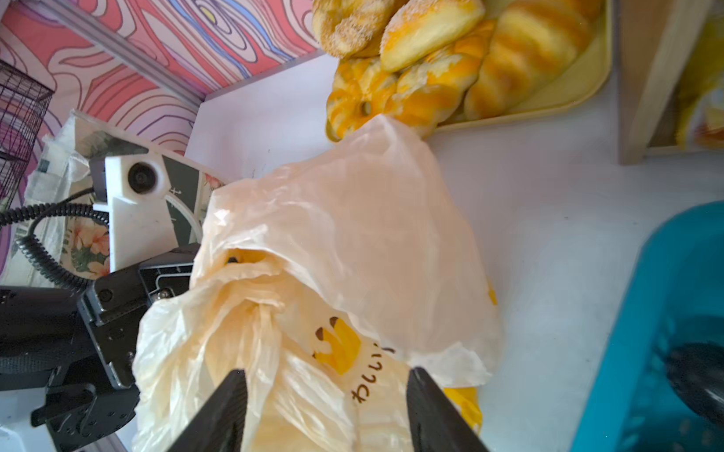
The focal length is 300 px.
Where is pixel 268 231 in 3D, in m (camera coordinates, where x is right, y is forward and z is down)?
(-0.040, 0.121, 0.002)

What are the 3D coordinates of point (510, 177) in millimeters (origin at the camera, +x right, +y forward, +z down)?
(138, 298, -44)

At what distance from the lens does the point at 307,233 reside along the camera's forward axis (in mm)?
127

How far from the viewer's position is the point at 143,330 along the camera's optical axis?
4.85 inches

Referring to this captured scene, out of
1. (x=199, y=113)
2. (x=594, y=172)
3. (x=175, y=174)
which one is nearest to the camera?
(x=594, y=172)

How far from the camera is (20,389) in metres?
0.200

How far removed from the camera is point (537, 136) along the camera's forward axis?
29.6 cm

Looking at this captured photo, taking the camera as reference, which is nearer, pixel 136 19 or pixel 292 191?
pixel 292 191

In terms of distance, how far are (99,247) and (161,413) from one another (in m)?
0.312

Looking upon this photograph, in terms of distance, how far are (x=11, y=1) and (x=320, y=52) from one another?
57.2cm

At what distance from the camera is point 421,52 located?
12.43 inches

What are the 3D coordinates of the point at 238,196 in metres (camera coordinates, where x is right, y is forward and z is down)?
(-0.061, 0.138, -0.014)

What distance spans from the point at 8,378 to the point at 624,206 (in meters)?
0.472

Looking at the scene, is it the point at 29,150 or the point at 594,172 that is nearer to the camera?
the point at 594,172

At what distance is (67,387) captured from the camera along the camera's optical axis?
0.215 metres

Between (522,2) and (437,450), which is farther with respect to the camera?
(522,2)

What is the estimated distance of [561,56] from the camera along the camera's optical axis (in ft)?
0.897

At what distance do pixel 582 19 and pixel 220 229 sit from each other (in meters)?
0.327

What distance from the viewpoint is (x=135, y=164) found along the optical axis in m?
0.187

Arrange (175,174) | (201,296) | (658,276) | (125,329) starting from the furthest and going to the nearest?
(175,174) → (125,329) → (658,276) → (201,296)

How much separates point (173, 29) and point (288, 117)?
1.082 feet

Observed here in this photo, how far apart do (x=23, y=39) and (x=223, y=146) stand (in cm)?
40.9

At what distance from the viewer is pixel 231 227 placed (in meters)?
0.125
